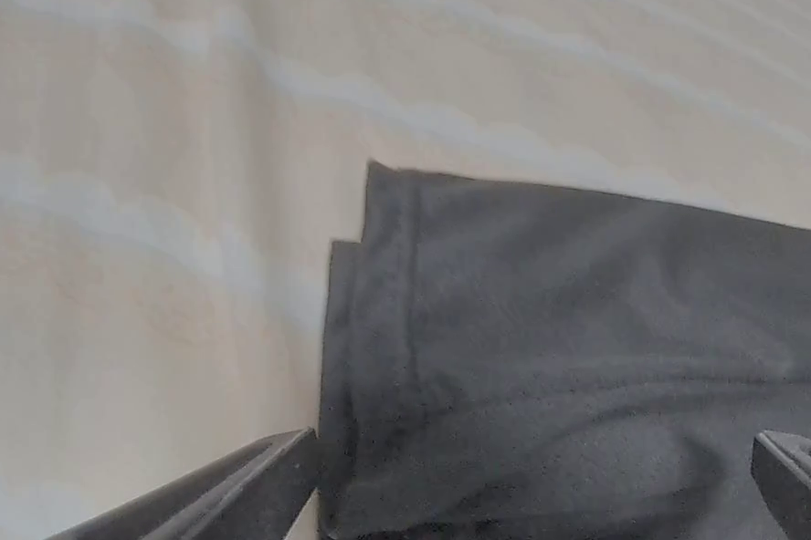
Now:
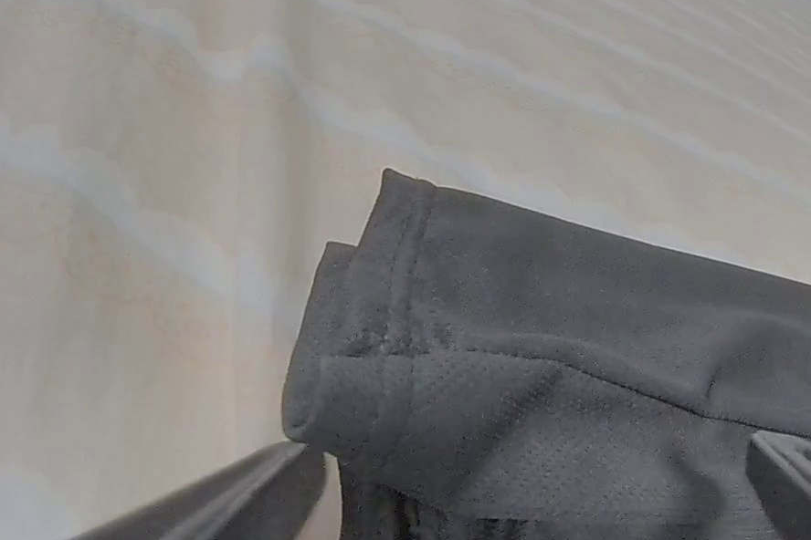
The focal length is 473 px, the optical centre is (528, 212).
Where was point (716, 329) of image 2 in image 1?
[700, 276]
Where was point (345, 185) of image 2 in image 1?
[321, 153]
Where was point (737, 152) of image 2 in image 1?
[720, 91]
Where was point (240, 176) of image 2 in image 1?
[214, 154]
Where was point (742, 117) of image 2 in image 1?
[725, 54]
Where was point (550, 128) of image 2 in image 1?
[527, 76]
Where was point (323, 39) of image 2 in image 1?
[288, 0]
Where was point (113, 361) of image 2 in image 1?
[109, 357]
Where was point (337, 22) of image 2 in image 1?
out of view
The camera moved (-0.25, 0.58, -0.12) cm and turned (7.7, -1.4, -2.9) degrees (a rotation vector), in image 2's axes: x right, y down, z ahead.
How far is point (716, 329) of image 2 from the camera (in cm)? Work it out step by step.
In image 1: (700, 276)
Lens distortion: too large to triangulate
Depth ≈ 14.8 cm
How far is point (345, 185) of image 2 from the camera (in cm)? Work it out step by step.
In image 1: (321, 153)
Lens distortion: too large to triangulate
Depth ≈ 14.2 cm
